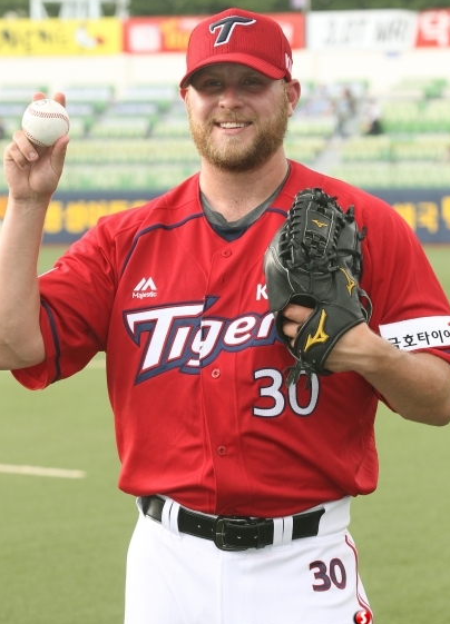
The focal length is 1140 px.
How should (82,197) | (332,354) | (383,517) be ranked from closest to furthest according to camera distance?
1. (332,354)
2. (383,517)
3. (82,197)

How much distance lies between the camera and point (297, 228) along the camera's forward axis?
2.44m

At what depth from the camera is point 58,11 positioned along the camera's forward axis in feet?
203

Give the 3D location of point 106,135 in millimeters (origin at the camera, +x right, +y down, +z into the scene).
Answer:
(-3467, -5175, 33291)

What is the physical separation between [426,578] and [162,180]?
2437cm

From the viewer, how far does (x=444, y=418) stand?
265cm

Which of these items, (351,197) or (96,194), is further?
(96,194)

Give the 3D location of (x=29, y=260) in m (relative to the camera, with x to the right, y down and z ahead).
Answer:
(-0.44, -0.12, 2.58)

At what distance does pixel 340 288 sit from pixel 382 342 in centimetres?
15

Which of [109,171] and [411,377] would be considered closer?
[411,377]

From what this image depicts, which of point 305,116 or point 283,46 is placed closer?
point 283,46

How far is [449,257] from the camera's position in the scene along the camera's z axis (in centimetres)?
2074

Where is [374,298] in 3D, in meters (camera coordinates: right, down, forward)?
(0.35, -0.03, 2.63)

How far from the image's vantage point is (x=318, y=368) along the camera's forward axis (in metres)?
2.45

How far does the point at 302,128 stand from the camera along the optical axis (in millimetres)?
31776

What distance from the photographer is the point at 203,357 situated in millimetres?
2674

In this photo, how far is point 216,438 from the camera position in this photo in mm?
2637

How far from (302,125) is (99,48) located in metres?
8.73

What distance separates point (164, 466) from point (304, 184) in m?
0.77

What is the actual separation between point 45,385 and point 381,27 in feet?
111

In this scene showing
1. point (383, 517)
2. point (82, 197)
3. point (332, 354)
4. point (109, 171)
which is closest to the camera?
point (332, 354)

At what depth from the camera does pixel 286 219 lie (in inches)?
99.5

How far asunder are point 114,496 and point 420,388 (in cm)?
431
